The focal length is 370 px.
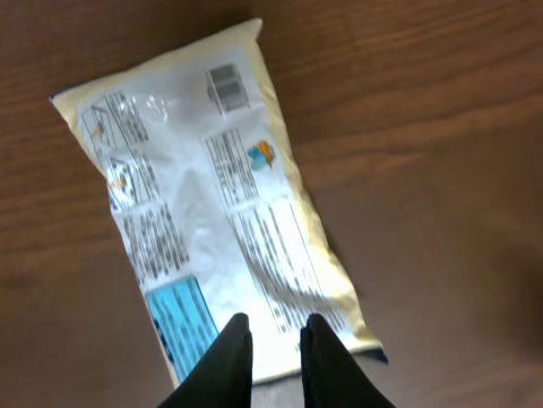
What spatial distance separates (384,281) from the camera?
0.251 metres

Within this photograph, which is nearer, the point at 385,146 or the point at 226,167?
the point at 226,167

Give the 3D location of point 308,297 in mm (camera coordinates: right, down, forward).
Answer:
(21, 53, 207)

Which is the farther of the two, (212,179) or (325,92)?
(325,92)

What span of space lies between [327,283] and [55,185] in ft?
0.585

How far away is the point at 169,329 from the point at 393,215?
0.161 metres

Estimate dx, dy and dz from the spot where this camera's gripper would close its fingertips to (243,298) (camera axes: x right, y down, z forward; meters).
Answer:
(-0.015, 0.018, 0.108)

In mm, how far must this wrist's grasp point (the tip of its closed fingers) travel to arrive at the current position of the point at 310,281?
116

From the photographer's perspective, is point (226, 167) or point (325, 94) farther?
point (325, 94)

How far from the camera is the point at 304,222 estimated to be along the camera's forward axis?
0.209 meters

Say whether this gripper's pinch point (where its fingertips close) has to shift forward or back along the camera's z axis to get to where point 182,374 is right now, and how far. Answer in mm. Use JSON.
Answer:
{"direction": "back", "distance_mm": 29}

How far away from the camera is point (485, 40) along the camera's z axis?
10.31 inches

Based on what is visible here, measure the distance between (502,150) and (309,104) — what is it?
5.69 inches

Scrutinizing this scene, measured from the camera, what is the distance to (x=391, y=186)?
0.830 feet

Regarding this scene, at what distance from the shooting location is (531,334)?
26.1 cm

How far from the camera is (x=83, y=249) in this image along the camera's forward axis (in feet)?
0.760

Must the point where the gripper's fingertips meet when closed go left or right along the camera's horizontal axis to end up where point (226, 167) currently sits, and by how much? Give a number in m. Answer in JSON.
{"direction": "left", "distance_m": 0.025}

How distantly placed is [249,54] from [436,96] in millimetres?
138

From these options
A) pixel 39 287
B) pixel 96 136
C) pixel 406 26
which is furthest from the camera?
pixel 406 26

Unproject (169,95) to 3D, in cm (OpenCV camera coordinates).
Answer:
(-5.6, -5.9, 20.0)

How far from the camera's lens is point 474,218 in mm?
259

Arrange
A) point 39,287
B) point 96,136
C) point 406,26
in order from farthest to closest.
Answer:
point 406,26 > point 39,287 > point 96,136

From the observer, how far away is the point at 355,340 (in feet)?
0.712

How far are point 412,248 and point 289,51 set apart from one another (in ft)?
0.521

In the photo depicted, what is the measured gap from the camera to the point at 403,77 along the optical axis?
0.837 ft

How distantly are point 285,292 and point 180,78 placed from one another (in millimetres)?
131

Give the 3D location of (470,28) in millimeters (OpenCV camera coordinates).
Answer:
(143, -126, 261)
